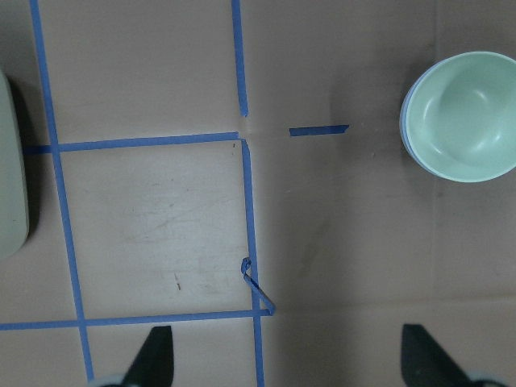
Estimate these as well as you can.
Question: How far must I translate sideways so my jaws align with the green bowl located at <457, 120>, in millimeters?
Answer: 222 millimeters to the right

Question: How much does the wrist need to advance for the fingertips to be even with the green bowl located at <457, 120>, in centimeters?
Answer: 30.5 centimeters

